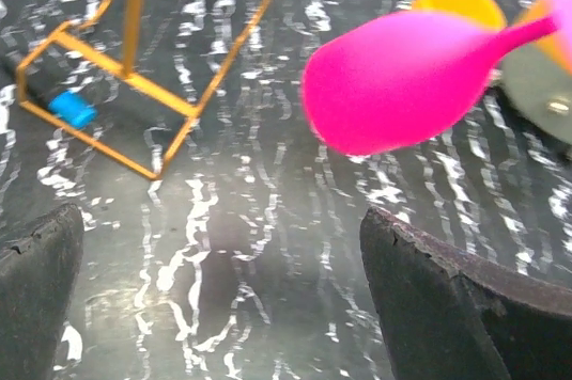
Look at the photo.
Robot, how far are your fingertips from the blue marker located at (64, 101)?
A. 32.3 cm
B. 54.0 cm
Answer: A
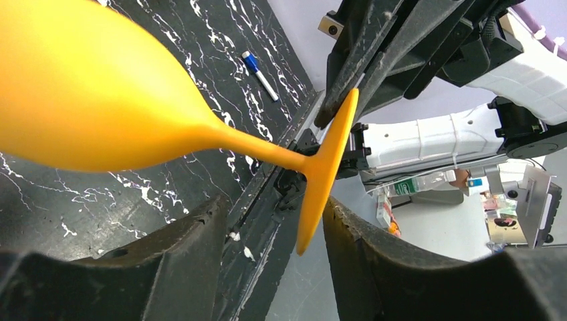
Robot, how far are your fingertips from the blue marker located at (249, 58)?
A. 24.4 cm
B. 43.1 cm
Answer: B
